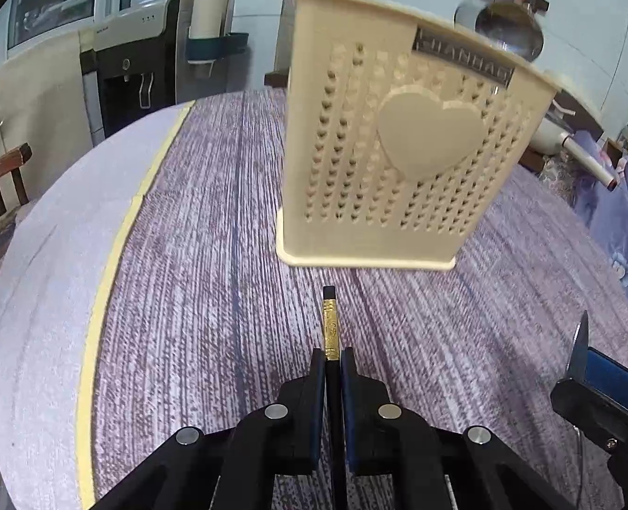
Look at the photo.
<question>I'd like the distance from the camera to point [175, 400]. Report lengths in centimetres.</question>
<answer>11.2 cm</answer>
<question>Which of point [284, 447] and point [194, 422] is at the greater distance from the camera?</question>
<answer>point [194, 422]</answer>
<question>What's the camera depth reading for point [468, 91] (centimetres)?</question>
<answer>9.9 cm</answer>
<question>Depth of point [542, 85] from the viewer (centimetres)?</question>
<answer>8.8 cm</answer>
